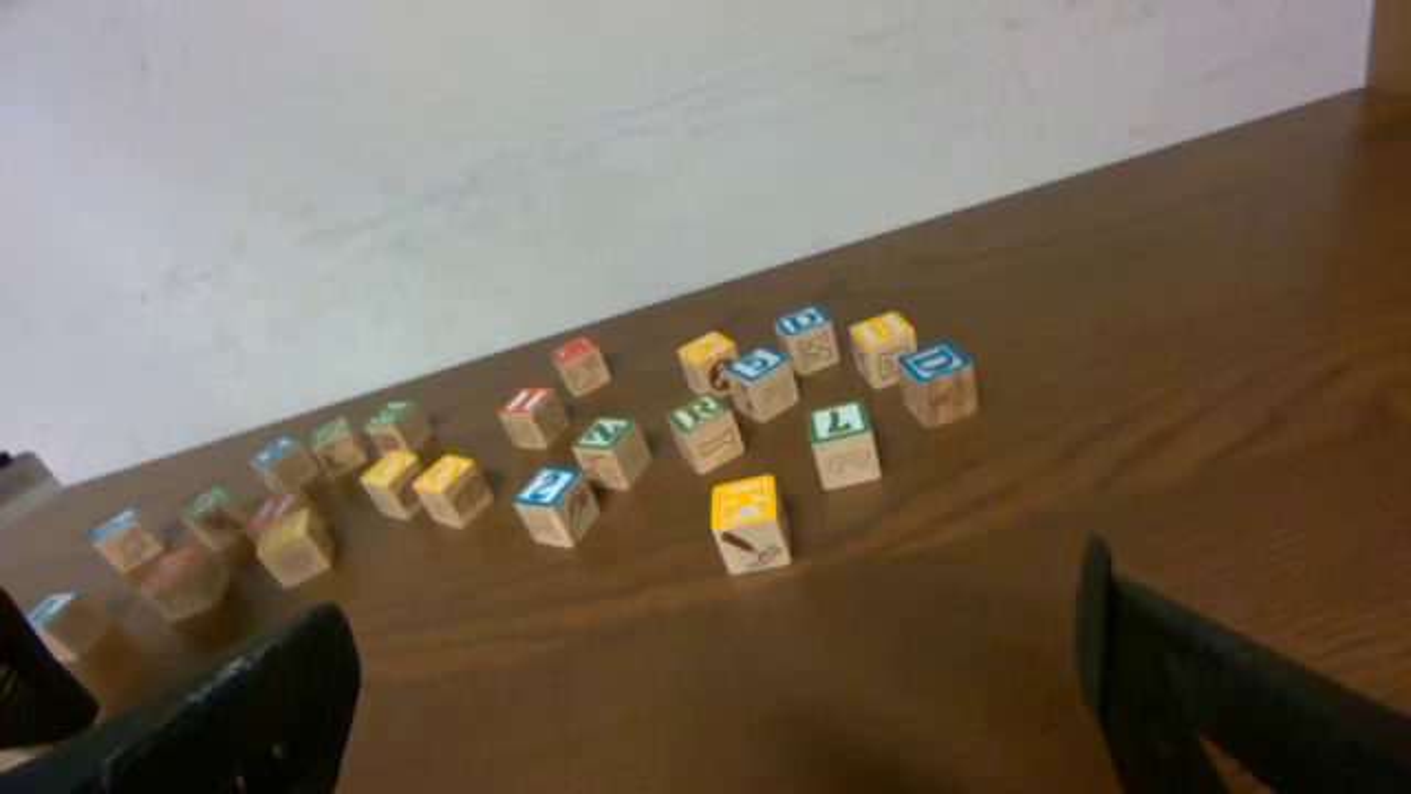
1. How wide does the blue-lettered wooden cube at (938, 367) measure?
About 3.8 centimetres
